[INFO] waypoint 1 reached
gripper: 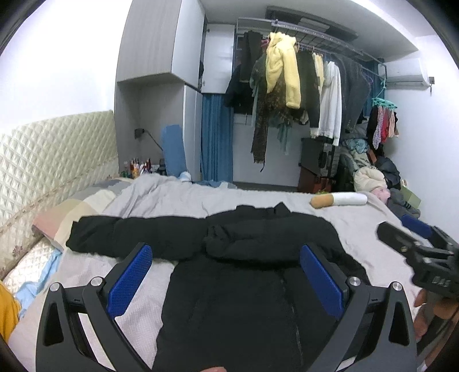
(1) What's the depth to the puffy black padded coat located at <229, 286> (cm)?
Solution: around 40 cm
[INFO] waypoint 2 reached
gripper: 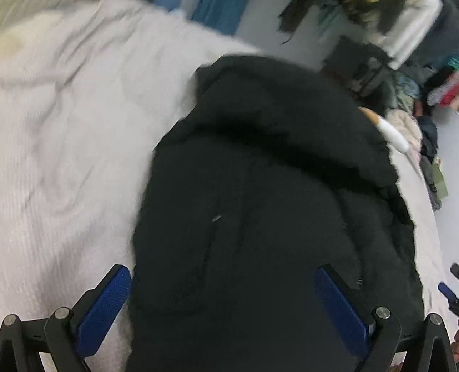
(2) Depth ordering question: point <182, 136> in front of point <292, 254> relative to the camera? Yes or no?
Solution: no
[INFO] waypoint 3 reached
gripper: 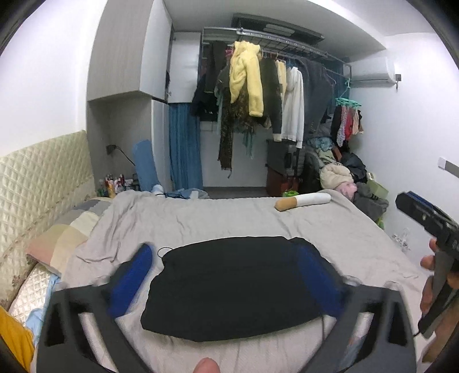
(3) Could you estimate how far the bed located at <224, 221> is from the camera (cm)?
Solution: around 92 cm
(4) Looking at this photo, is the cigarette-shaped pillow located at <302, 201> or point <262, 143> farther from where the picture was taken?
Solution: point <262, 143>
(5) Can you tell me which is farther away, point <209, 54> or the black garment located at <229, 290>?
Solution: point <209, 54>
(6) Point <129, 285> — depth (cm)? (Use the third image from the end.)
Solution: around 7 cm
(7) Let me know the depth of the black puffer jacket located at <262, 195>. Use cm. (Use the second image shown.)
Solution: around 29 cm
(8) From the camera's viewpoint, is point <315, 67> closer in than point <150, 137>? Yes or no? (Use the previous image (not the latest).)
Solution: no
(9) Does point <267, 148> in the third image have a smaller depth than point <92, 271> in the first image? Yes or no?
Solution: no
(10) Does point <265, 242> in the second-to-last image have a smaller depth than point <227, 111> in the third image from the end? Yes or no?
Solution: yes
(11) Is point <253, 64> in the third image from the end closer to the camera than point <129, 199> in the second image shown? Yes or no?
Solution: no
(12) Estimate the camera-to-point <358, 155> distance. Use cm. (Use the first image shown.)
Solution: around 165 cm
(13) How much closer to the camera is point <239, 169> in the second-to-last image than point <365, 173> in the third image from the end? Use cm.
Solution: 123 cm
